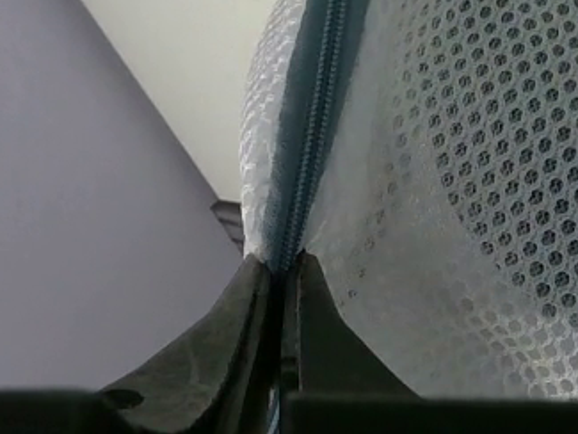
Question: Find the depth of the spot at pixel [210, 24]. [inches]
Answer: 19.7 inches

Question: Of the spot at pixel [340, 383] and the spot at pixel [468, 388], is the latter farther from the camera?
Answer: yes

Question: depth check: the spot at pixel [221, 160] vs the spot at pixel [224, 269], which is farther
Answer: the spot at pixel [224, 269]

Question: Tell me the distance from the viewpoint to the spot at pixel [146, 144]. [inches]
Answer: 30.8 inches

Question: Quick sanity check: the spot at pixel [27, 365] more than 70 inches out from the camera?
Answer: no

